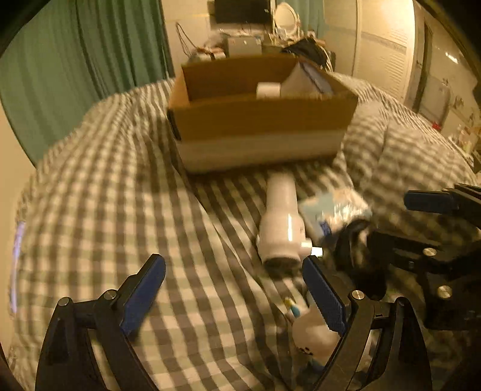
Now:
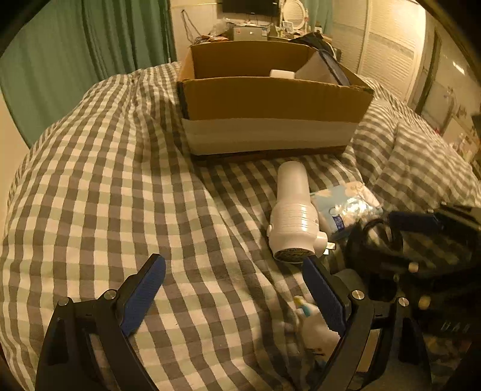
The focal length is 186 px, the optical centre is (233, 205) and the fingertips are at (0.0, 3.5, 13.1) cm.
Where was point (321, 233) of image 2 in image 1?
[306, 241]
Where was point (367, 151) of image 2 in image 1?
[357, 156]
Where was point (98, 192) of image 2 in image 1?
[103, 211]
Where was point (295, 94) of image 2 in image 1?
[279, 109]
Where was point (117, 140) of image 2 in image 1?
[119, 162]
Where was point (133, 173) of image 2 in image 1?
[134, 193]
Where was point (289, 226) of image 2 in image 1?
[276, 235]
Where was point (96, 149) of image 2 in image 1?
[100, 172]
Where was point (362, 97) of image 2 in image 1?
[346, 105]
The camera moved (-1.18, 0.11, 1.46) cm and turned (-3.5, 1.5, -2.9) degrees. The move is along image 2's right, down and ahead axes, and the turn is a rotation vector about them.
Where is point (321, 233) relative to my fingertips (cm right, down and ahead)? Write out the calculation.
In image 1: (306, 241)
Lens distortion: too large to triangulate
Depth by eye ≈ 13.3 cm
Right of the camera ≈ 6.9 cm
Down from the camera ≈ 2.2 cm
From the fingertips = (right, down, depth) - fingertips = (6.9, 2.2, 13.3) - (0.0, 3.5, 13.1) = (6.9, -1.3, 0.2) cm
Would the fingertips close on that exact spot? no
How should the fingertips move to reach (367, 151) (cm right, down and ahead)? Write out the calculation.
In image 1: (357, 156)
Lens distortion: too large to triangulate
Depth by eye ≈ 19.2 cm
Right of the camera ≈ 17.9 cm
Down from the camera ≈ -7.2 cm
From the fingertips = (right, down, depth) - fingertips = (17.9, -7.2, 19.2) - (0.0, 3.5, 13.1) = (17.9, -10.7, 6.1) cm
Would the fingertips close on that exact spot? no
